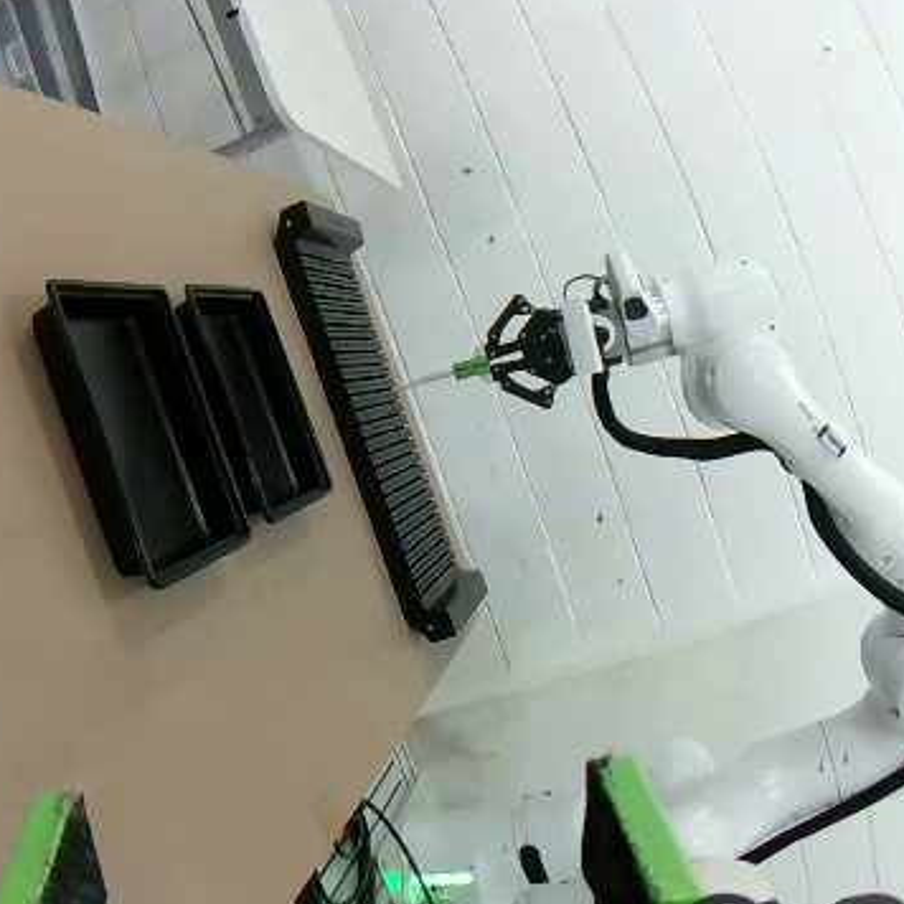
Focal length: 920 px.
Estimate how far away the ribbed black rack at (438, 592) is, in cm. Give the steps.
Actual size ≈ 47.1 cm
Edges: (304, 203), (455, 632)
Apparent size = sqrt((455 - 304)^2 + (632 - 203)^2) = 455 px
Depth = focal length * actual size / apparent size = 920 * 47.1 / 455 = 95.2 cm
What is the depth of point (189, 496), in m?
0.619
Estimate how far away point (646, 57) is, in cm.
183.0
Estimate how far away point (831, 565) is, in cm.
192.4
